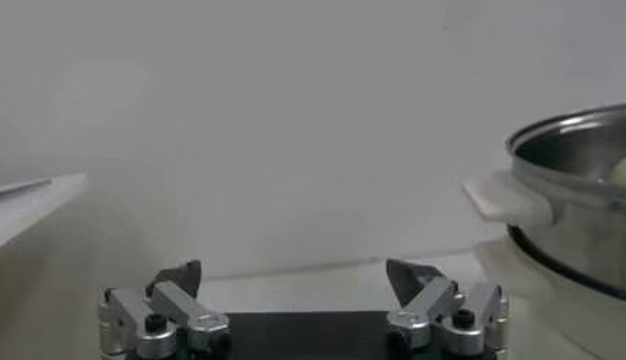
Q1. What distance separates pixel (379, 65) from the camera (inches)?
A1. 25.1 in

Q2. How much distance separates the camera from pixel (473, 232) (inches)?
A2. 27.8 in

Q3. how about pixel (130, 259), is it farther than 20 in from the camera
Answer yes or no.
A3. Yes

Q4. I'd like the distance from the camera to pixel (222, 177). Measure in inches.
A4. 26.7 in

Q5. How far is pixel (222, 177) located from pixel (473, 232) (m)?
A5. 0.378 m

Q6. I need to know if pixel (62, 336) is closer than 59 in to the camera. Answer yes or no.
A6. Yes

